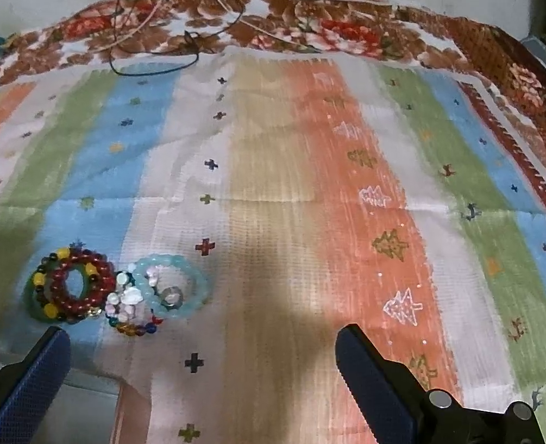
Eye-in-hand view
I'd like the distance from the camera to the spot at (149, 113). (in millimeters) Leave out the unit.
471
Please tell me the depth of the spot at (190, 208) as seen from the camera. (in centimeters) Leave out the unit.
34
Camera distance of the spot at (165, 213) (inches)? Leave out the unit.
13
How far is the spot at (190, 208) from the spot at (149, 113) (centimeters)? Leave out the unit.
22
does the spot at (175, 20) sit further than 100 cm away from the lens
No
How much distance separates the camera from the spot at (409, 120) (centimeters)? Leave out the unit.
51
